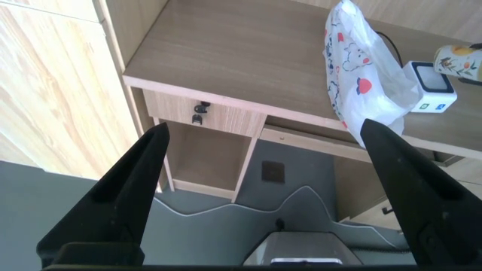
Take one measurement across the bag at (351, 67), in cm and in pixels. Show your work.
Actual span ≈ 28.0 cm
Endpoints: (324, 32), (401, 132)
Span in the image = √((401 − 324)² + (132 − 32)²) = 126 px
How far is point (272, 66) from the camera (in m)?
0.591
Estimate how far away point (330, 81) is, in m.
0.536
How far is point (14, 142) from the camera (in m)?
0.803
